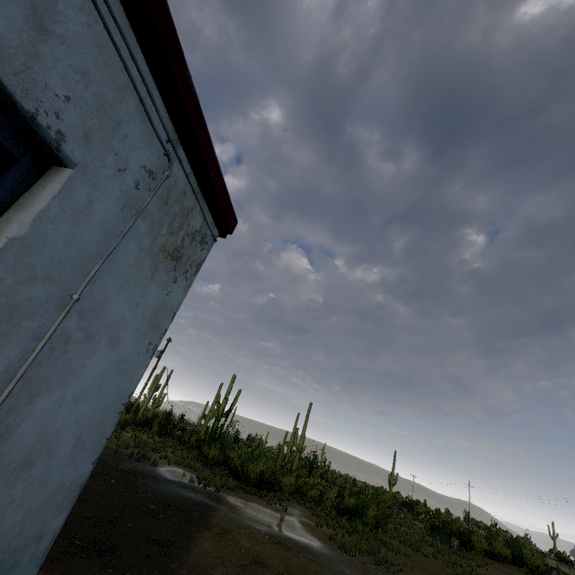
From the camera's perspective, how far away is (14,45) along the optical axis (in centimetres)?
108

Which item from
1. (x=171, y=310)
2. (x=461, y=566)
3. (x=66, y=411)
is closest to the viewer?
(x=66, y=411)

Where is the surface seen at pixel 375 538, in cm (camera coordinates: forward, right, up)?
(1634, 498, -1428)

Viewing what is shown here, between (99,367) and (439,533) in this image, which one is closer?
(99,367)

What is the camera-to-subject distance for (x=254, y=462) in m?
18.4

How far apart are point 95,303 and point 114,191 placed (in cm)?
66

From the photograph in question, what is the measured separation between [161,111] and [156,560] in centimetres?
788

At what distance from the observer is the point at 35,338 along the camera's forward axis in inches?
55.4

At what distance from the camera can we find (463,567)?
15992 mm

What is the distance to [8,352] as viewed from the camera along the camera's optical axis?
4.28 ft

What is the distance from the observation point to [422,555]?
16.1 metres

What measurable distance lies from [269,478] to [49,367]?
1965 cm

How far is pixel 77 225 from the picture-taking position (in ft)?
4.86

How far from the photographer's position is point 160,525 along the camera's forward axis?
7.62m

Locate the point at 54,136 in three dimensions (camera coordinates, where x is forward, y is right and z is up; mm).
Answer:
(1282, -1040, 675)

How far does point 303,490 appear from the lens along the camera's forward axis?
68.4 ft

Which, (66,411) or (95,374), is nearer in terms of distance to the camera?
(66,411)

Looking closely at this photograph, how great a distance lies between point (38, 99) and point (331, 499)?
26309mm

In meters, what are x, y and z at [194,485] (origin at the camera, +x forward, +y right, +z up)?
(13.79, -4.46, -9.50)

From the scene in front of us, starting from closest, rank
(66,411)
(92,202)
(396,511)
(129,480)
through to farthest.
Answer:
(92,202) < (66,411) < (129,480) < (396,511)

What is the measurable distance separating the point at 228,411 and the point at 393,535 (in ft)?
50.7

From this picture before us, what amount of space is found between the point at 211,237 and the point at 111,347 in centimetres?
134

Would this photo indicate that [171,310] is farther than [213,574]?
No
